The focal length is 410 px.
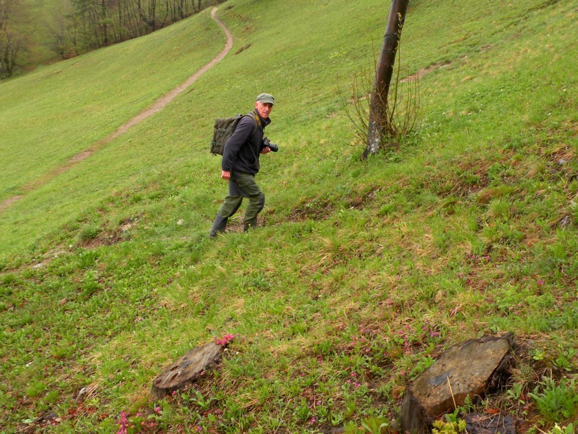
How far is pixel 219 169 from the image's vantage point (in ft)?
46.7

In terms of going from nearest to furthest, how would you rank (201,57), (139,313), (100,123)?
(139,313), (100,123), (201,57)

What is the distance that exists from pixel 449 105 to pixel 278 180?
5.22m

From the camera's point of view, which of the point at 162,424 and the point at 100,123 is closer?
the point at 162,424

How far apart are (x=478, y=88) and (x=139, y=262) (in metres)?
10.1

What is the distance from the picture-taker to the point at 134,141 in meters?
25.2

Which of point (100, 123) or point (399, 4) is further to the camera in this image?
point (100, 123)

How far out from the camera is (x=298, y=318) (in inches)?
212

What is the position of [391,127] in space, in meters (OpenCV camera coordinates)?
(2.38, -2.09, 9.48)

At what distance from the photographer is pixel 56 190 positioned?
66.4 feet

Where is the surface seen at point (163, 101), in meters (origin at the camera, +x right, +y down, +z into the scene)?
(-10.08, -9.30, 33.21)

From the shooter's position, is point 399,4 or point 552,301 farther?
point 399,4

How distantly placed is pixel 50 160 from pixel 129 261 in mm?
21347

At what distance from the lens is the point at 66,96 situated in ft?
145

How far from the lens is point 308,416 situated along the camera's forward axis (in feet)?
13.0

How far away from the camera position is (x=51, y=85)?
52.6 metres

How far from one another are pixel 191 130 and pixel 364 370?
2178cm

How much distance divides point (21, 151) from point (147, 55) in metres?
25.8

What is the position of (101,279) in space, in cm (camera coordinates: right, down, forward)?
(-391, 130, 859)

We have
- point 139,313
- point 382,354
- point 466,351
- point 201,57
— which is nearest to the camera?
point 466,351

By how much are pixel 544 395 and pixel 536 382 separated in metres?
0.14

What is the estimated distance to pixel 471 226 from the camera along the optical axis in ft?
18.9

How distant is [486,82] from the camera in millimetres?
11831
